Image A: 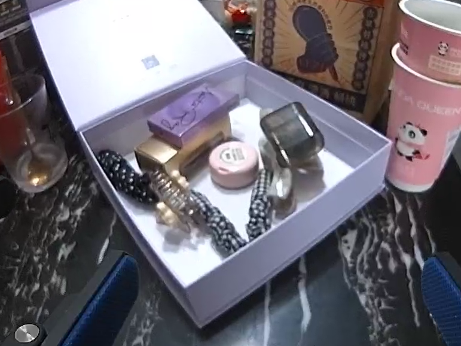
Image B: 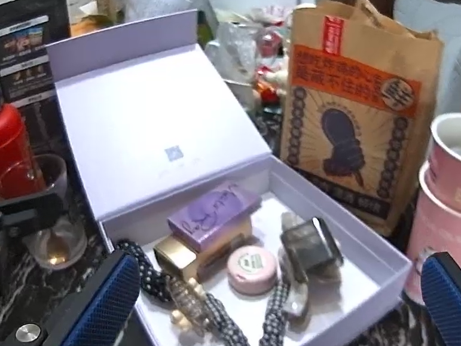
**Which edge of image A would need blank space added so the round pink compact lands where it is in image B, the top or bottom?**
top

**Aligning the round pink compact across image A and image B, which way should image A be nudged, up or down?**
down

